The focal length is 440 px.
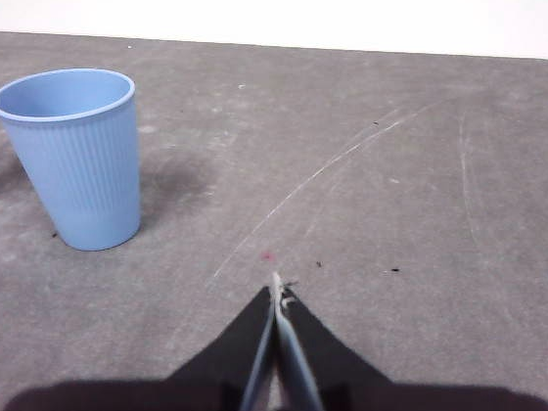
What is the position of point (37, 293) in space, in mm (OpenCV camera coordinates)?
(-148, 55, 278)

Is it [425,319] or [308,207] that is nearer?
[425,319]

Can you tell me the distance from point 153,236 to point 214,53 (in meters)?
0.437

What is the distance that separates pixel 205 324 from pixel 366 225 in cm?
14.7

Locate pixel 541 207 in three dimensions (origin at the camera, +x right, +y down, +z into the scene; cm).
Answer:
(21.8, 0.2, 36.0)

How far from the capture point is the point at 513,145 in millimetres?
447

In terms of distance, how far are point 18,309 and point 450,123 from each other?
43.9 centimetres

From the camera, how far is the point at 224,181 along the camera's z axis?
388mm

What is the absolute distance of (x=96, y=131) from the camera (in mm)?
260

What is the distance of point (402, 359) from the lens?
0.242 metres

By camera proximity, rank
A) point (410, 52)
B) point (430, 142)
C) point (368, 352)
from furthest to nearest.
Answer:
point (410, 52) > point (430, 142) > point (368, 352)

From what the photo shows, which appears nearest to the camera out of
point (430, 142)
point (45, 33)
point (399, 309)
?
point (399, 309)

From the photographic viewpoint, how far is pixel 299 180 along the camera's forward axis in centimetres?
39.1

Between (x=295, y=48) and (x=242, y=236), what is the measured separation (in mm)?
471

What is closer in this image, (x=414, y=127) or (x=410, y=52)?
(x=414, y=127)

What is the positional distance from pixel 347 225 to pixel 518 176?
17.9cm

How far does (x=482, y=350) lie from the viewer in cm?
24.8

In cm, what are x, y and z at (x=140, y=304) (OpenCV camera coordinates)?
(-8.2, 6.1, 27.2)

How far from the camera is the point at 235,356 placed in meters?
0.087

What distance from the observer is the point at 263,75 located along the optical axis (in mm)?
606

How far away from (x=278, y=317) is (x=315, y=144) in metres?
0.353

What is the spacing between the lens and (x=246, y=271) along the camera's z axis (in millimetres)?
297

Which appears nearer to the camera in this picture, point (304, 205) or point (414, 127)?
point (304, 205)
